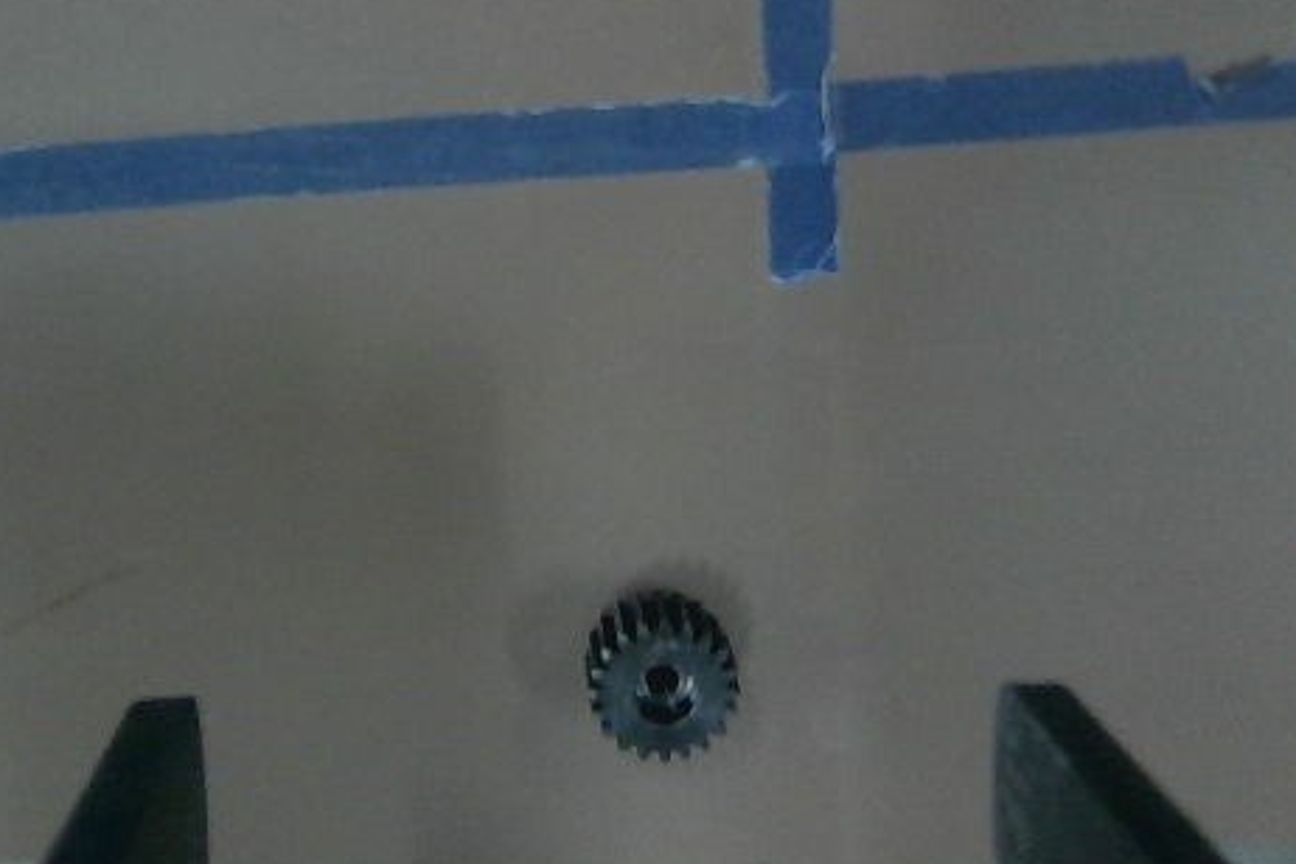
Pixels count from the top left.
Tell me the width of the small gear in the real world. Use centimeters. Format: JSON
Answer: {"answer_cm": 2.2}
